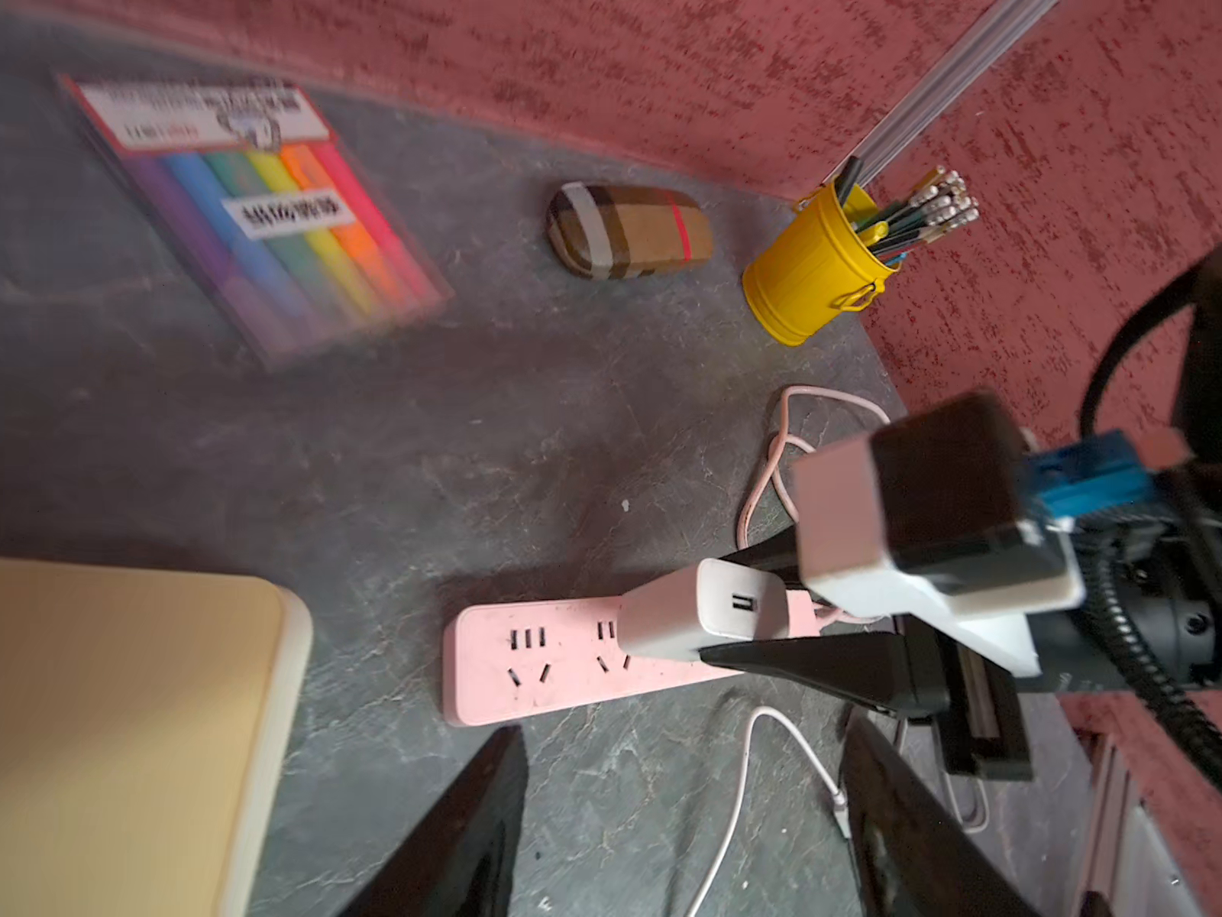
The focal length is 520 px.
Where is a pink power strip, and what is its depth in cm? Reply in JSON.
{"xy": [533, 657], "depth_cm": 22.5}
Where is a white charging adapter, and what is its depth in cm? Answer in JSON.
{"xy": [716, 603], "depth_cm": 18.7}
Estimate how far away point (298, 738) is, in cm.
19.0
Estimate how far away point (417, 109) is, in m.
0.344
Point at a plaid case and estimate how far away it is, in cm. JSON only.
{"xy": [620, 231], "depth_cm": 37.0}
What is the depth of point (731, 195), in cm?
56.7
